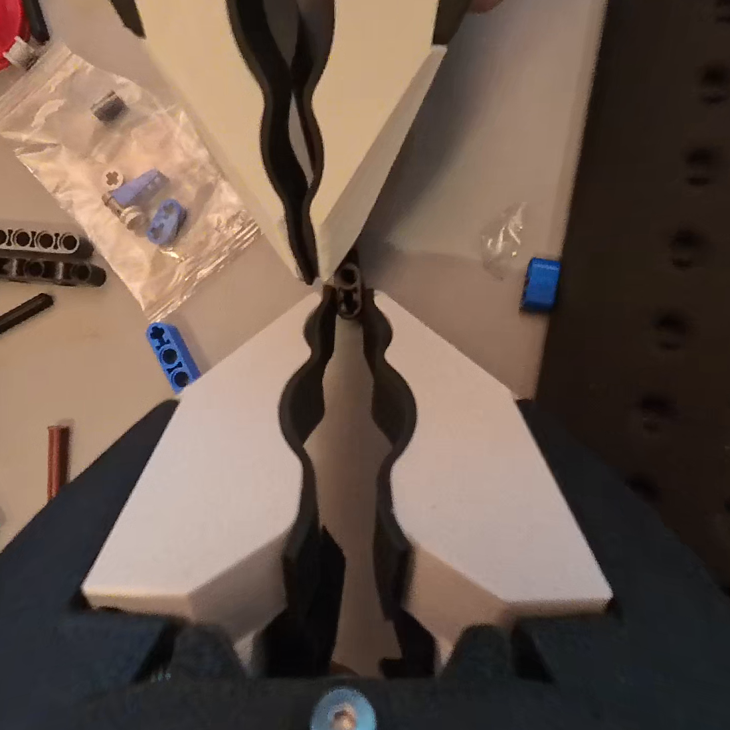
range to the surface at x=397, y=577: 0.07 m
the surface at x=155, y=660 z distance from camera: 0.06 m
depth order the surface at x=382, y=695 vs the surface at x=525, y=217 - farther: The surface at x=525, y=217
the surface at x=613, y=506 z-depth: 0.08 m
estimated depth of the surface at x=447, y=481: 0.08 m
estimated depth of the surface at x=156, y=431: 0.09 m
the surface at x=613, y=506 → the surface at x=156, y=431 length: 0.07 m
